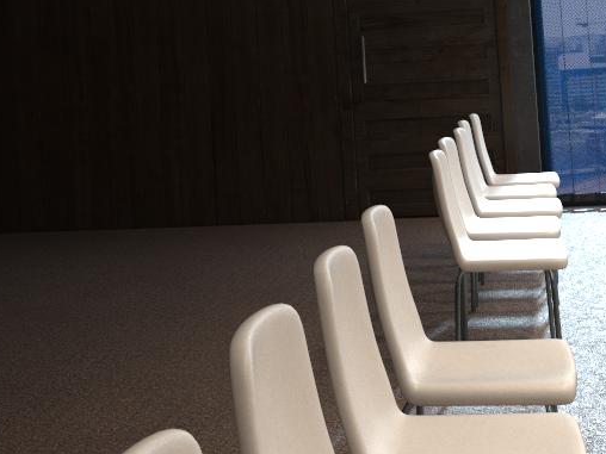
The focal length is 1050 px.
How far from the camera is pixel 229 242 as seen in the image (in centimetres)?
804

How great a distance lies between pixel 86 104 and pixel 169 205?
43.9 inches

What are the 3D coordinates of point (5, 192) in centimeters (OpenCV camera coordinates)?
(-252, -32, 927)

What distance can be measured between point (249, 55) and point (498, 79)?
2.04 m

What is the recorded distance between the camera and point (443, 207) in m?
4.33

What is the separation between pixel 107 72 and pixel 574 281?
460 centimetres

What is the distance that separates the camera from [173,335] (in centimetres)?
549

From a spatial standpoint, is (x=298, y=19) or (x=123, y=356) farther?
(x=298, y=19)

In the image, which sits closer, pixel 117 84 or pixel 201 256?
pixel 201 256

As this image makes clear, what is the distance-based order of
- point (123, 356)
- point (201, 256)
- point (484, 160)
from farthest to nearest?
point (201, 256) > point (484, 160) > point (123, 356)

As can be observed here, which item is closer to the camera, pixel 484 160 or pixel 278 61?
pixel 484 160

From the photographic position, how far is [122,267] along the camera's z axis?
7.38 metres

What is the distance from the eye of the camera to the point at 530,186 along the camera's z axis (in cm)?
637

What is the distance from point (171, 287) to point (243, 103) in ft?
8.07

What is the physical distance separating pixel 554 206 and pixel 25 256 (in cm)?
419

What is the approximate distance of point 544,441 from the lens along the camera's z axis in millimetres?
2424

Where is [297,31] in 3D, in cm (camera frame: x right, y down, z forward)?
(-5, -157, 844)

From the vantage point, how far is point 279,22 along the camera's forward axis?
846cm

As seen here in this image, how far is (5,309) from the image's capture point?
6.39 metres

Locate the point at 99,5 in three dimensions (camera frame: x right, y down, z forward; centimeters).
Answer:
(-173, -185, 880)

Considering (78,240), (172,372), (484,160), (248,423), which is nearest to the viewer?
(248,423)

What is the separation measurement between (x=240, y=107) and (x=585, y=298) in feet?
12.9

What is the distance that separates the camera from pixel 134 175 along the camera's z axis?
8.97 m
